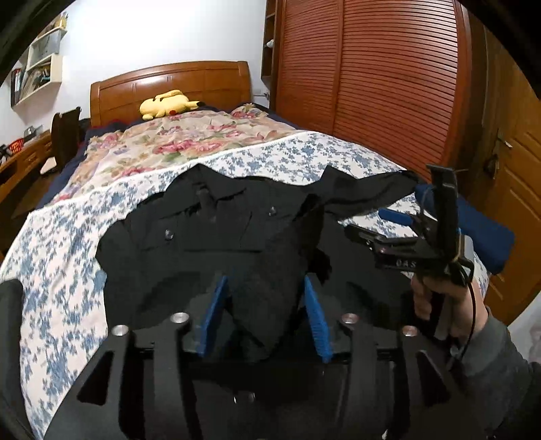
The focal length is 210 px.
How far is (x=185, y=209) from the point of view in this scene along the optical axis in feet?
1.369

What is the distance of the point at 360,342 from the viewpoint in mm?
61

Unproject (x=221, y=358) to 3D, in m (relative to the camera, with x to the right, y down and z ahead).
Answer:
(-0.049, 0.142, 0.193)

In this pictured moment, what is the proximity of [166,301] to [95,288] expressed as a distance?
0.151 m

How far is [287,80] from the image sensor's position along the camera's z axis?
123.2 centimetres

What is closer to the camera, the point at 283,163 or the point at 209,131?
the point at 283,163

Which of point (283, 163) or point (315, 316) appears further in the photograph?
point (283, 163)

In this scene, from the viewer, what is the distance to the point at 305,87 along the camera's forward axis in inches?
43.35

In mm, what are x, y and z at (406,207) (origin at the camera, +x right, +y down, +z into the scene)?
(388, -58, 480)

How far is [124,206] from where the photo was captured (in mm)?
443

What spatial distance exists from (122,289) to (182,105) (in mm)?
1470

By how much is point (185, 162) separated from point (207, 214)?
0.371m

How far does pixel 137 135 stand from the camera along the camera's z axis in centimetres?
102.6

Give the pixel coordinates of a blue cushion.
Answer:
[480,220]

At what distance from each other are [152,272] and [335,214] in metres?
0.371

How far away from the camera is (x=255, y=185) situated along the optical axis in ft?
1.640

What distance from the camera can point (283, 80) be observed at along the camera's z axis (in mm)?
1270

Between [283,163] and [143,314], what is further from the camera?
[283,163]
